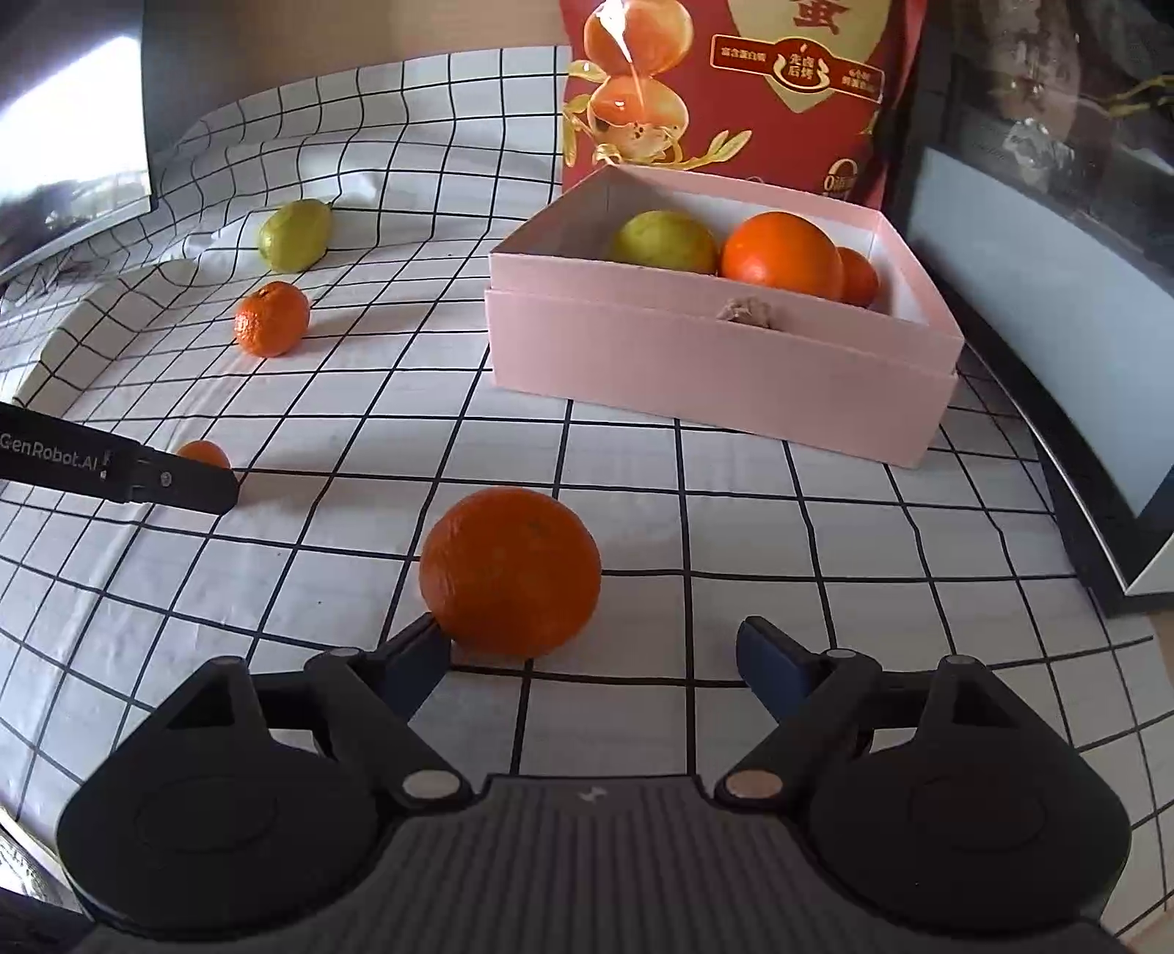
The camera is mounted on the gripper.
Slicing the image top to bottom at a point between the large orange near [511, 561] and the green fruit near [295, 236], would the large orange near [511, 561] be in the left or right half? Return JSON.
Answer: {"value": "right"}
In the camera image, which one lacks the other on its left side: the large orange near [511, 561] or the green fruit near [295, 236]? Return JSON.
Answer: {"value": "the green fruit"}
